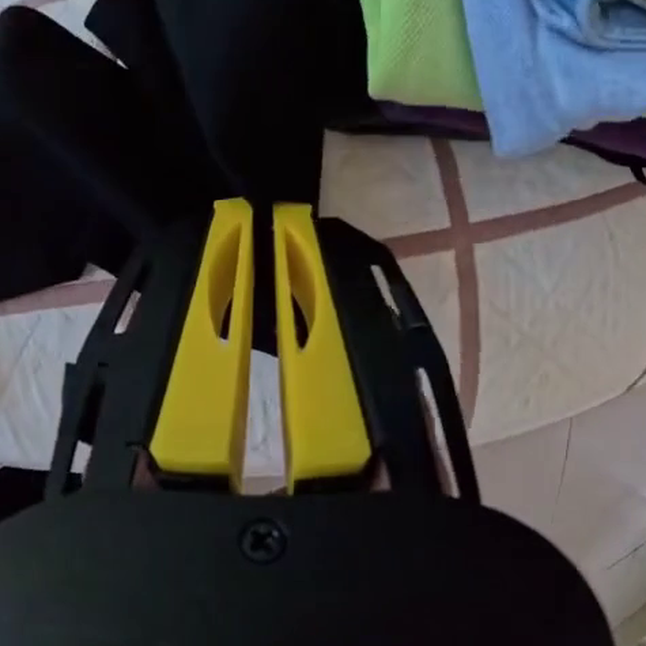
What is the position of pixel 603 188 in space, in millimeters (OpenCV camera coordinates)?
(168, -70, 182)

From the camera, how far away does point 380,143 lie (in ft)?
0.541

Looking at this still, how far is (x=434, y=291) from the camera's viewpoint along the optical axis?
0.181m

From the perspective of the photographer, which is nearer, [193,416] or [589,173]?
[193,416]

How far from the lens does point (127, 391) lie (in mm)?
67

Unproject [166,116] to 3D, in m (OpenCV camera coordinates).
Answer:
(-0.070, -0.092, 0.144)

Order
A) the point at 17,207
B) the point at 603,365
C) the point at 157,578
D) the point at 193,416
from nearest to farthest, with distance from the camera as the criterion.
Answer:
the point at 157,578 < the point at 193,416 < the point at 17,207 < the point at 603,365

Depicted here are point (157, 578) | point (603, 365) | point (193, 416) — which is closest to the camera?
point (157, 578)

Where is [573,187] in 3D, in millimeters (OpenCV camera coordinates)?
(143, -69, 180)

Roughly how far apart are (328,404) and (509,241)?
6.07 inches

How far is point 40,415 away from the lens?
0.579 ft

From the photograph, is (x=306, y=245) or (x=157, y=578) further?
(x=306, y=245)

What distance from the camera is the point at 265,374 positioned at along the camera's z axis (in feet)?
0.606

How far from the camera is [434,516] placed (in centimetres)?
5.5

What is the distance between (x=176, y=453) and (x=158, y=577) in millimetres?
22

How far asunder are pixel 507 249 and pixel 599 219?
0.230 feet

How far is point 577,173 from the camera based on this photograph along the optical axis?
17.9cm

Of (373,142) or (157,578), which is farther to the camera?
(373,142)

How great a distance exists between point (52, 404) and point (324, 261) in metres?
0.180

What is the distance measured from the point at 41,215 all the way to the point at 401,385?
177mm

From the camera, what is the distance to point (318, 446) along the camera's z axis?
0.067 meters

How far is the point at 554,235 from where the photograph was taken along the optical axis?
0.184 meters

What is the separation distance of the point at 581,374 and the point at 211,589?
236mm
